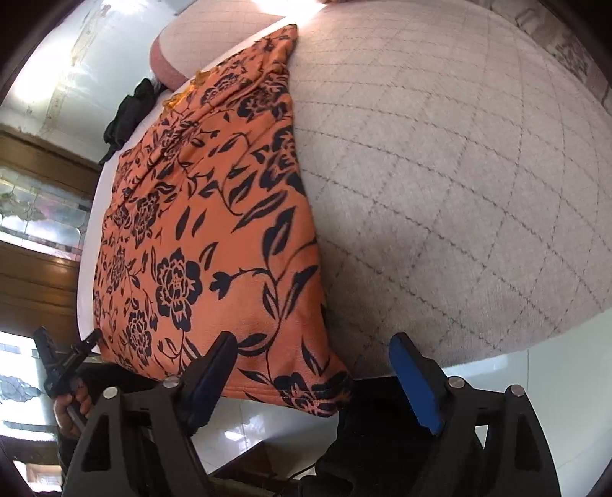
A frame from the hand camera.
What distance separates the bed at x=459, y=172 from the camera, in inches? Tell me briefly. The bed at x=459, y=172 is at a depth of 4.4 in.
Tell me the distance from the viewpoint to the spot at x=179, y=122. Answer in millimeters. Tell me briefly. The estimated depth of the spot at x=179, y=122 from the camera is 282 mm.
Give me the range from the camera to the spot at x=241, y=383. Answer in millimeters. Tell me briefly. The camera is separated from the spot at x=241, y=383 by 156 mm.
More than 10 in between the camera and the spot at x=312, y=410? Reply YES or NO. NO
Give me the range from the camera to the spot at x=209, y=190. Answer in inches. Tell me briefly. The camera sees the spot at x=209, y=190 at a depth of 7.9 in.
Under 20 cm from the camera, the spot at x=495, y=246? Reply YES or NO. YES
